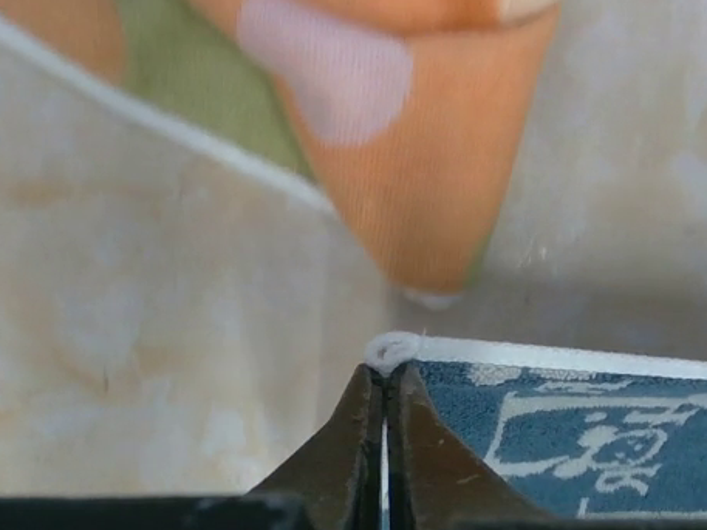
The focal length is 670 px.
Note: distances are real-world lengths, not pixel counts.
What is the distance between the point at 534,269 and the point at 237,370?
10.3 centimetres

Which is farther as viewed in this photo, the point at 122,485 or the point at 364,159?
the point at 122,485

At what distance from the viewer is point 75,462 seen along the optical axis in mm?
211

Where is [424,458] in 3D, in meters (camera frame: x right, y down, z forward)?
(0.010, 0.027, 0.090)

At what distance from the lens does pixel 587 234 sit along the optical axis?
0.222 m

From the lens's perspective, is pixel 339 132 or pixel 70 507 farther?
pixel 339 132

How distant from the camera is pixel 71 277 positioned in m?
0.203

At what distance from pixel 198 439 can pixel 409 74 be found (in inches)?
5.12

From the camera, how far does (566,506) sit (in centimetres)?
23.7

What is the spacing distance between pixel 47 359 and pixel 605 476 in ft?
0.643

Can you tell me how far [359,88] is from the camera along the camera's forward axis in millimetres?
175

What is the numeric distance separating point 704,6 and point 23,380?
247 millimetres

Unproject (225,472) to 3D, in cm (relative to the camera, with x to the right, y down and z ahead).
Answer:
(-4.2, 6.8, 21.8)

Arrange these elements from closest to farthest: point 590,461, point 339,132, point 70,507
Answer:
point 70,507 < point 339,132 < point 590,461

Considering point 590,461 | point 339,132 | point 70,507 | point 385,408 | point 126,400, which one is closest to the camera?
point 70,507

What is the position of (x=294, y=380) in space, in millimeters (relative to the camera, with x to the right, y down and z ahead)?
(-19, 38, 217)

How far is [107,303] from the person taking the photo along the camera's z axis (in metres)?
0.206

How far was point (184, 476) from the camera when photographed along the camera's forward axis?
217 millimetres

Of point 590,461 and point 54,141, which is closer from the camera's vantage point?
point 54,141

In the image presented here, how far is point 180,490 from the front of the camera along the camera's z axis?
21.7 centimetres

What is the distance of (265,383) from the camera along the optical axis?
216mm

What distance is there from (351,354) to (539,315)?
0.214ft

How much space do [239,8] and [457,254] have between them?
0.289 ft
